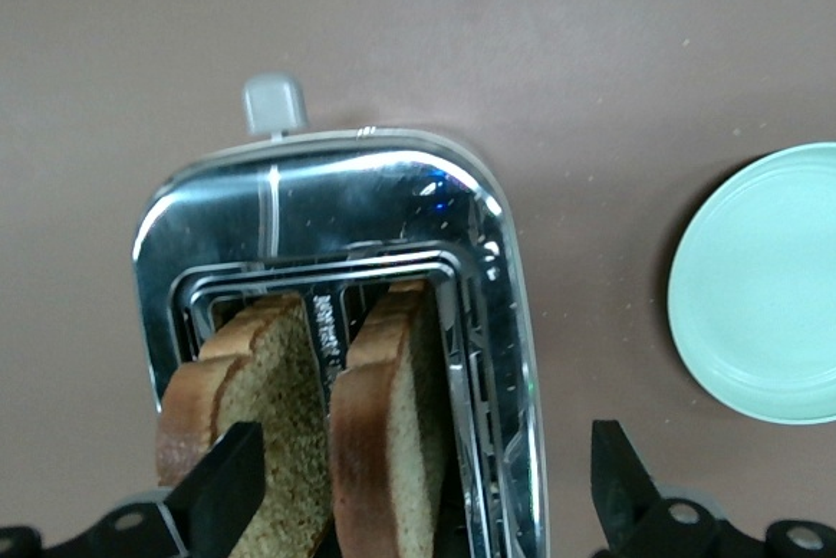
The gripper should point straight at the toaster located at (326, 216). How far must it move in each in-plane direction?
0.040 meters to the left, 0.061 meters up

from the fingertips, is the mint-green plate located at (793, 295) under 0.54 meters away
yes

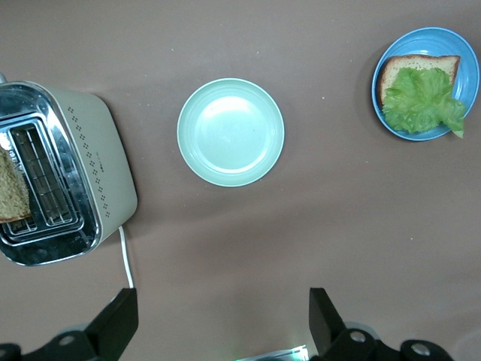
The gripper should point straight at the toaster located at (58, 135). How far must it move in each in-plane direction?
0.231 meters to the left, 0.106 meters up

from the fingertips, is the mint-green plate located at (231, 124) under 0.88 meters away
yes

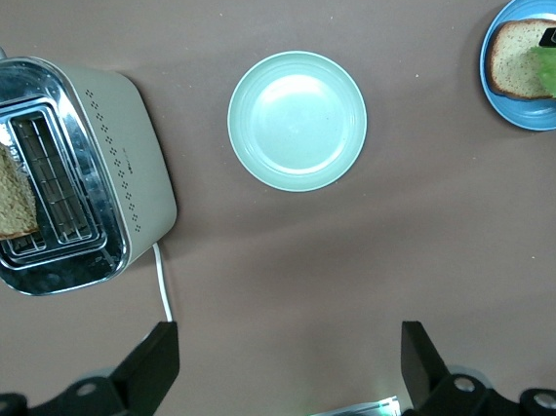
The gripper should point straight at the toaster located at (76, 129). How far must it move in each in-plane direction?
0.232 meters to the left, 0.101 meters up

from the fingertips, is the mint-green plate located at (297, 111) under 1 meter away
yes

